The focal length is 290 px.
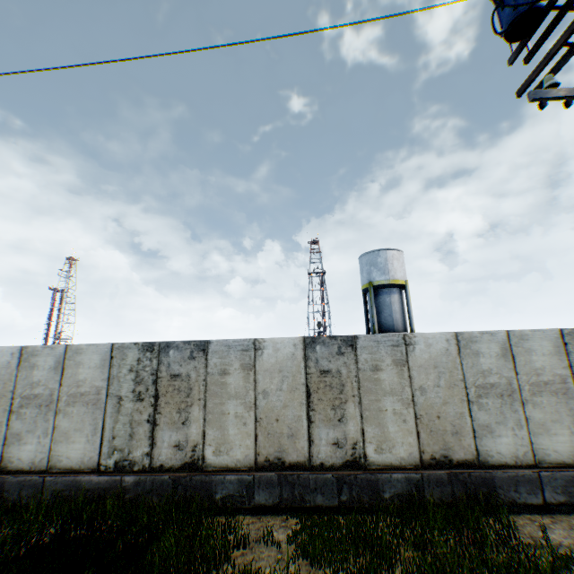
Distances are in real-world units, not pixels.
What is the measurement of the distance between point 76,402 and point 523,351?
1086cm

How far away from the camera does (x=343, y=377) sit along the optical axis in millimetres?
6871

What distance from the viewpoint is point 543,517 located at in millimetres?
5832

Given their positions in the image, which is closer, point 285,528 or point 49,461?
point 285,528

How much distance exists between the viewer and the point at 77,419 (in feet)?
22.9

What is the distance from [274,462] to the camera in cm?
651

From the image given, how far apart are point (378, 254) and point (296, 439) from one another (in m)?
21.8

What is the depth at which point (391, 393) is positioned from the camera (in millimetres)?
6723

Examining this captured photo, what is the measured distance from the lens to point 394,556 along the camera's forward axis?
4770mm

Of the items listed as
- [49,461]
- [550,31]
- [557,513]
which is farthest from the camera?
[49,461]

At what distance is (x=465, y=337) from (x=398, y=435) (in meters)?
2.82

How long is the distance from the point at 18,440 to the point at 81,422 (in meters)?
1.56

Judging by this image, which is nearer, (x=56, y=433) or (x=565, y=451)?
(x=565, y=451)

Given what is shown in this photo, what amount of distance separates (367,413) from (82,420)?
6.85 m

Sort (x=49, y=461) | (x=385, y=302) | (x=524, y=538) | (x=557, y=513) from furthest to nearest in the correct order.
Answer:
(x=385, y=302)
(x=49, y=461)
(x=557, y=513)
(x=524, y=538)

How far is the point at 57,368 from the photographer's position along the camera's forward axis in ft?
24.0

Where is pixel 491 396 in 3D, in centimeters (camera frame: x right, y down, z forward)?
(468, 252, 659)

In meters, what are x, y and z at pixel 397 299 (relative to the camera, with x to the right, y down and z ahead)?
(9.73, 1.06, 25.20)

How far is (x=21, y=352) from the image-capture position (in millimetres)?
7457

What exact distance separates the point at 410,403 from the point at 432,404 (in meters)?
0.50

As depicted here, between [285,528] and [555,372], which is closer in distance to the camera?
[285,528]

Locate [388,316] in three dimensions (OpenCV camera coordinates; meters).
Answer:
(8.80, 2.52, 24.80)

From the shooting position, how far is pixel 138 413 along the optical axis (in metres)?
6.93
